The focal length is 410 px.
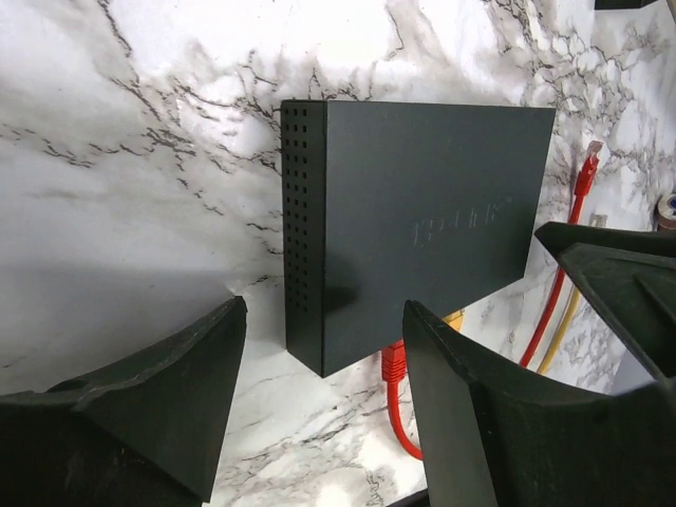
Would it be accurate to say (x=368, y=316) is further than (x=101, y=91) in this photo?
Yes

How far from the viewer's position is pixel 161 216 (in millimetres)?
125

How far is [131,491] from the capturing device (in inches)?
2.87

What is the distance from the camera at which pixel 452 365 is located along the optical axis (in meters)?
0.087

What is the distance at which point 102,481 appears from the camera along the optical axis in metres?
0.065

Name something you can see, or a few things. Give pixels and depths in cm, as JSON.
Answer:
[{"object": "red plug", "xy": [393, 362], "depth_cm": 20.2}]

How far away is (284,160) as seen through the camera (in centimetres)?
14.4

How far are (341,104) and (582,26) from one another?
9.21 inches

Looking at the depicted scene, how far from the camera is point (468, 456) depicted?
7.6 cm

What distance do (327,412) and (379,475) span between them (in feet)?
0.278

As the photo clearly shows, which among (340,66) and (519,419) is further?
(340,66)

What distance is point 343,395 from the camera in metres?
0.210

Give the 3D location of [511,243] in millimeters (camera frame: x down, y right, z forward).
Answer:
(-8, 95, 230)

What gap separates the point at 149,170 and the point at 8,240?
3.8 cm

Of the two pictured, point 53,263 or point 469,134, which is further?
point 469,134

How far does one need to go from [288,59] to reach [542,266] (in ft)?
0.911

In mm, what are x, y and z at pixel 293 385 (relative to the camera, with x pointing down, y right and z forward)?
(56, -21, 183)

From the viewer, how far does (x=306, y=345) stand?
159mm
